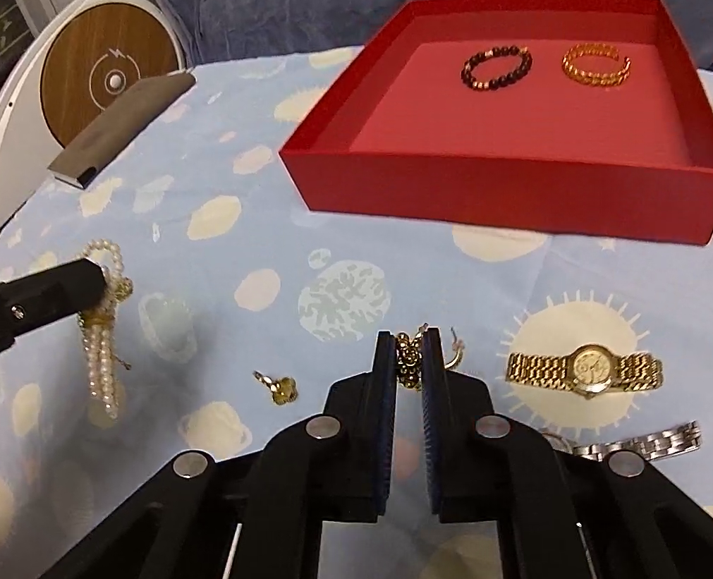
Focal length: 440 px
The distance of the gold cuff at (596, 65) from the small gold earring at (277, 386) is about 32.7 centimeters.
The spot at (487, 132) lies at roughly 26.9 centimeters from the camera.
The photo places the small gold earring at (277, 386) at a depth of 20.6 centimeters.
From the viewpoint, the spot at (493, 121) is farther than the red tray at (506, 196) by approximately 7.6 centimeters.
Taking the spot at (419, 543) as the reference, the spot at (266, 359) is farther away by 7.2 centimeters.
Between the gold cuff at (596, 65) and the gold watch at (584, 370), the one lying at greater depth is the gold cuff.
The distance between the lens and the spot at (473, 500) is 7.0 centimeters.
